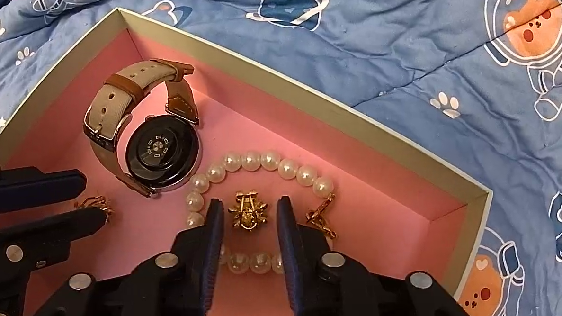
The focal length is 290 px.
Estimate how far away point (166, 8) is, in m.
0.195
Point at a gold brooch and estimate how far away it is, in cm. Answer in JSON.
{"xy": [248, 211], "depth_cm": 12.9}
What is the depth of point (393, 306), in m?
0.059
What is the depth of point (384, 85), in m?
0.159
